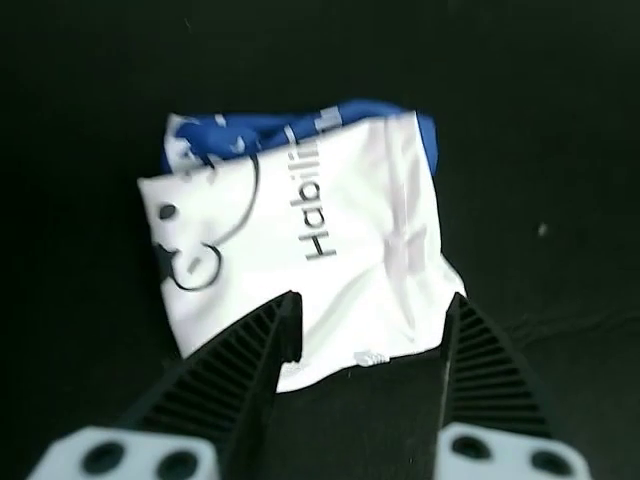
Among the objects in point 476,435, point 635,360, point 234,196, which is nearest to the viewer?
point 476,435

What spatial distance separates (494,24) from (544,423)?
1.214 feet

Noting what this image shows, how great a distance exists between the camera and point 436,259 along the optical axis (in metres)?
0.259

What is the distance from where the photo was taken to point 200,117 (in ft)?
1.035

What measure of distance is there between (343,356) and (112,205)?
17.5 cm

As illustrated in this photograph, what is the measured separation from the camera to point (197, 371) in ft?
0.321

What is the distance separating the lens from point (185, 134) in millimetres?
282

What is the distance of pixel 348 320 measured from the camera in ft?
0.833

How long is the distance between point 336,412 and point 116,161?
21.7 centimetres

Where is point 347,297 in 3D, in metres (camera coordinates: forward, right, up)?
(0.257, 0.019, -0.036)

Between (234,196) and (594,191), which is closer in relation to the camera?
(234,196)

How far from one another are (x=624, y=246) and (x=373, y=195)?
219 millimetres

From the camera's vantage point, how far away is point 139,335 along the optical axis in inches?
11.01

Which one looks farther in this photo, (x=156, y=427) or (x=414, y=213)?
(x=414, y=213)

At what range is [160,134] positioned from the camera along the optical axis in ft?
1.013

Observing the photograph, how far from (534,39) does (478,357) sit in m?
0.362

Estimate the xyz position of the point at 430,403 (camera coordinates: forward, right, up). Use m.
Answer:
(0.300, 0.076, -0.112)

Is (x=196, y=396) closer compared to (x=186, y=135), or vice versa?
(x=196, y=396)

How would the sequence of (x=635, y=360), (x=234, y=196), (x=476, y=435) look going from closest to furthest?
(x=476, y=435), (x=234, y=196), (x=635, y=360)

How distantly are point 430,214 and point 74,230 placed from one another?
0.718ft

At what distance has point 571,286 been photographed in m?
0.334

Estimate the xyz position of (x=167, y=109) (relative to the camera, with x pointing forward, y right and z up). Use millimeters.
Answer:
(313, -101, 86)

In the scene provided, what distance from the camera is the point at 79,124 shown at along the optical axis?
302 millimetres
